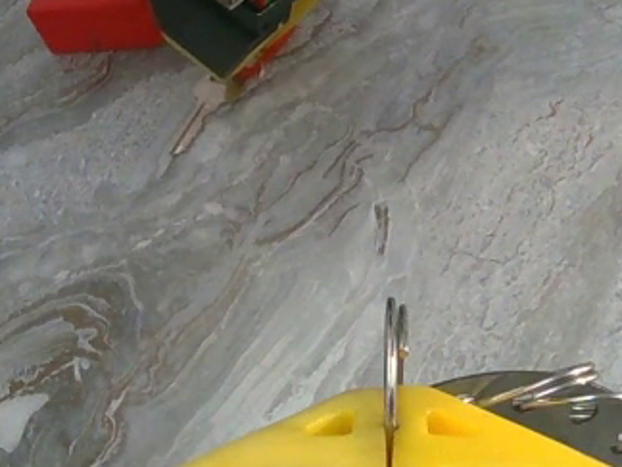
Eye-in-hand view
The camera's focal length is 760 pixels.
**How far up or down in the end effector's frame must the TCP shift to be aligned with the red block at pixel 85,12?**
26 millimeters down.

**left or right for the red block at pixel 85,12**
Left.

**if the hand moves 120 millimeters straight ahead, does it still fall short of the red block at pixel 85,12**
Yes.

